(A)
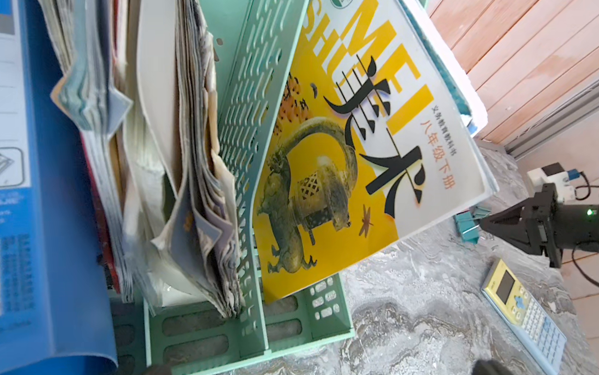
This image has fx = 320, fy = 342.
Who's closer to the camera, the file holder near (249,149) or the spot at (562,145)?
The file holder near (249,149)
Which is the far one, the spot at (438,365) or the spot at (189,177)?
The spot at (438,365)
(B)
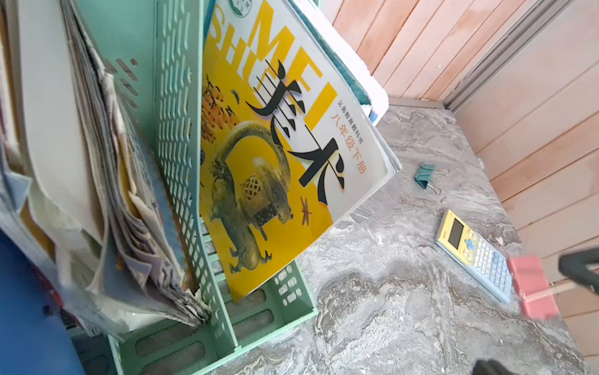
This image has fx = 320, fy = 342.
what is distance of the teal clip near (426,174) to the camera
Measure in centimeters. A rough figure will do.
59 cm
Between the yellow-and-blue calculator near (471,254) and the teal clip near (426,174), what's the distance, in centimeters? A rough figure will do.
16 cm
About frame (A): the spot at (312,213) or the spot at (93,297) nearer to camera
The spot at (93,297)
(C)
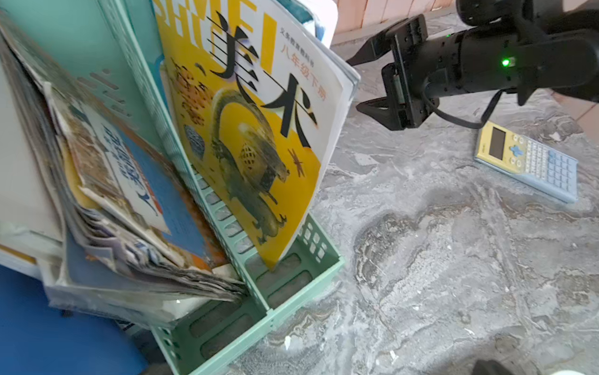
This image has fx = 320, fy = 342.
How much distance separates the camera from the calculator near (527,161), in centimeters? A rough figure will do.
47 cm
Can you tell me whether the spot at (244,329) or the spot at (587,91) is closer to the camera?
The spot at (587,91)
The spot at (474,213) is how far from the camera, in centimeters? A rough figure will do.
43 cm
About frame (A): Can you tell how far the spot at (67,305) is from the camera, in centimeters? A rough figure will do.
11 cm
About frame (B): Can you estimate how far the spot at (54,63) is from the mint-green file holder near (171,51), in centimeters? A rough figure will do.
12 cm
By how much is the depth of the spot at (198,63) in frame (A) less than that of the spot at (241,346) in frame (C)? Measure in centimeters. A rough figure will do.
13 cm
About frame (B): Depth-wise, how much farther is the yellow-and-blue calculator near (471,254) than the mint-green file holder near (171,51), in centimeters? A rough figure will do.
27 cm
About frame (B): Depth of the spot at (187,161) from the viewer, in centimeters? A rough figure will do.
28 cm
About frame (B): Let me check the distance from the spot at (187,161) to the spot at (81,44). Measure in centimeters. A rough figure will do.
12 cm
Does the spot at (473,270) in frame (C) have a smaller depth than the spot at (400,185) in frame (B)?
Yes
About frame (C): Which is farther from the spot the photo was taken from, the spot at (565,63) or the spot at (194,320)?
The spot at (194,320)
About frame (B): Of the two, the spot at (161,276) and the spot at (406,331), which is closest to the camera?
The spot at (161,276)
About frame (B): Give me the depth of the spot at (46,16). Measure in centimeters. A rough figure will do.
16 cm
